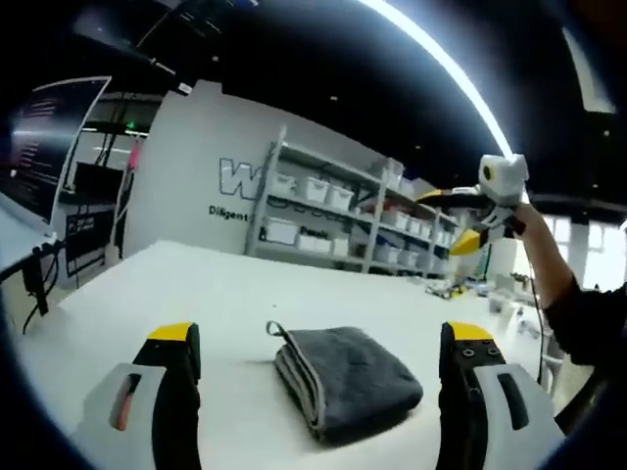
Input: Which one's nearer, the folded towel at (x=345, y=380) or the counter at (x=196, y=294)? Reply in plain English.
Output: The folded towel at (x=345, y=380) and the counter at (x=196, y=294) differ in depth, and the closer of them is the folded towel.
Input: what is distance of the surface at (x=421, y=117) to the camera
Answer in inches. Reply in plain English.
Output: In camera coordinates, the surface at (x=421, y=117) has a depth of 91.7 inches.
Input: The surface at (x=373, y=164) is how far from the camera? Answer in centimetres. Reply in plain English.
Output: The surface at (x=373, y=164) has a depth from the camera of 344.4 centimetres.
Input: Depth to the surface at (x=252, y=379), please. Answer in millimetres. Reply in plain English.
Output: The surface at (x=252, y=379) sits 232 millimetres from the camera.
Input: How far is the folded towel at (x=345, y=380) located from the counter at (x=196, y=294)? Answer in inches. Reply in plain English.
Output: A straight line from the folded towel at (x=345, y=380) to the counter at (x=196, y=294) would be 16.1 inches long.
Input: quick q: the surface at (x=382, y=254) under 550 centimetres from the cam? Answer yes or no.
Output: yes
